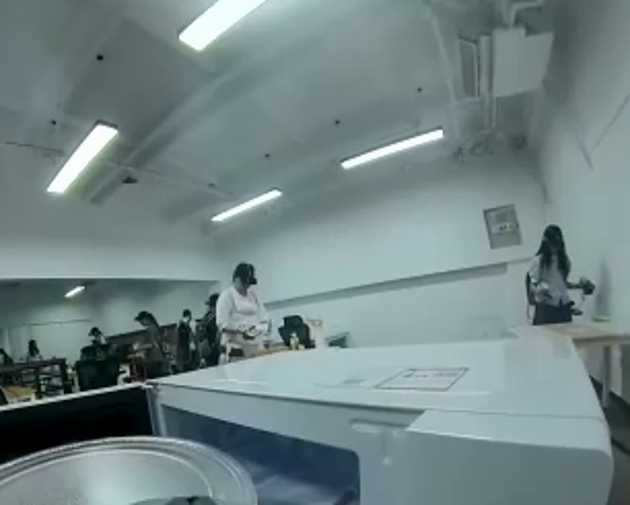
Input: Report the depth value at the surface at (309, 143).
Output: ~177.2 inches
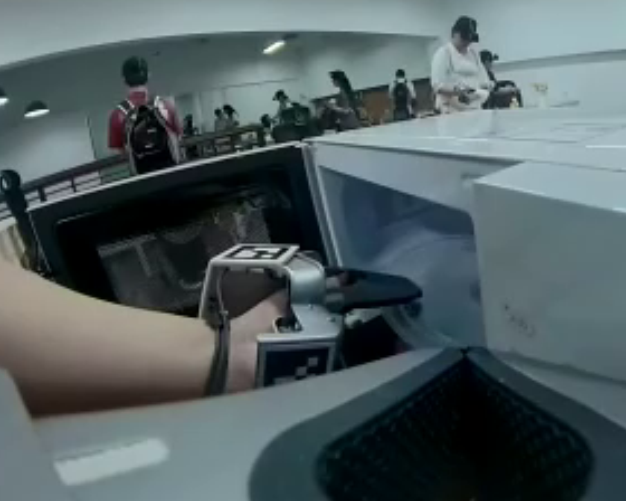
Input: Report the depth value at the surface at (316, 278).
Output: ~11.3 inches
